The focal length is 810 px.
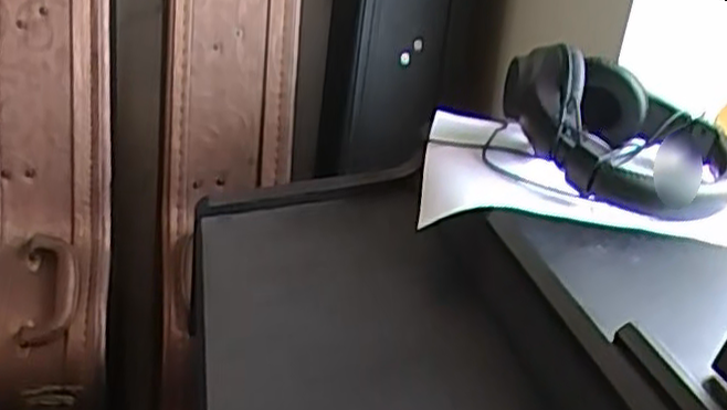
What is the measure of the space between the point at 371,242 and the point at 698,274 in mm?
240

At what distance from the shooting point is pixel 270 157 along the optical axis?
105.5 cm

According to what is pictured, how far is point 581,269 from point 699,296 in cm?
7.2

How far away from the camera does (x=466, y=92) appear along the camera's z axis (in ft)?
4.036

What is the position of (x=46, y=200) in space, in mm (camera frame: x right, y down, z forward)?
(-382, -5, 972)

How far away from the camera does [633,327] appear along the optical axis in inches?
16.90

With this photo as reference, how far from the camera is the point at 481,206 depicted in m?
0.609

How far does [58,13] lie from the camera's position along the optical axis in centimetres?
100.8

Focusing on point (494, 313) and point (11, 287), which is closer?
point (494, 313)

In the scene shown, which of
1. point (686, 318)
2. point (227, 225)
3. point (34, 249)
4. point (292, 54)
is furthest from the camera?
point (292, 54)

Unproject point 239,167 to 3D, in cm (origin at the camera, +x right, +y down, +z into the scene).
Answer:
(-15.8, -4.8, 102.4)

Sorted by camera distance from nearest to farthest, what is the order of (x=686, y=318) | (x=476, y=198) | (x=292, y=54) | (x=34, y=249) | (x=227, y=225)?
(x=686, y=318) < (x=476, y=198) < (x=227, y=225) < (x=34, y=249) < (x=292, y=54)

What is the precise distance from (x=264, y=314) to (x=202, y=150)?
48.3cm

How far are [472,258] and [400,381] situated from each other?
10.4 cm

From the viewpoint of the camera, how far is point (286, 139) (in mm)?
1071

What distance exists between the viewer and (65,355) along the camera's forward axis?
0.917 metres

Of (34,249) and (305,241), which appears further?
(34,249)

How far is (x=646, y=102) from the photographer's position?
692 millimetres

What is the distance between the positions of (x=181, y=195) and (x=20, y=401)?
0.310 m

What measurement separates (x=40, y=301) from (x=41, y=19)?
34.9 cm

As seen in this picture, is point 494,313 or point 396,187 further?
point 396,187

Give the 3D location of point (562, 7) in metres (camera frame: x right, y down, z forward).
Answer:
(0.310, -0.308, 1.254)

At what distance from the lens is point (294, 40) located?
1.106m
